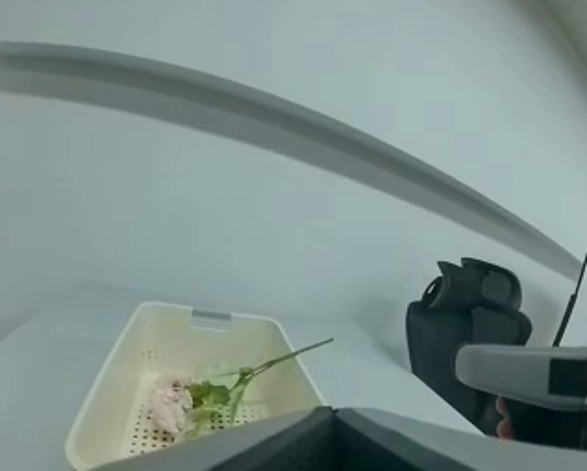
### Camera distance of the basket at (112, 395) (centimetres)? Roughly is fine.
approx. 27 centimeters

### For the surface at (399, 301) and the surface at (239, 397), how much farther from the camera is the first (centimetres)? Roughly is fine.
approx. 93 centimeters

### If I'm looking through this camera, how far away is the surface at (221, 195) (centimetres)? Roughly is fine.
approx. 104 centimeters

### Between the surface at (497, 80) and the surface at (384, 54), what's closest to the camera?
the surface at (384, 54)

### depth of the surface at (271, 273)
Use centimetres. Roughly is fine.
approx. 112 centimeters

### Give me the depth of the surface at (541, 206). Use centimetres. Roughly is fine.
approx. 136 centimeters

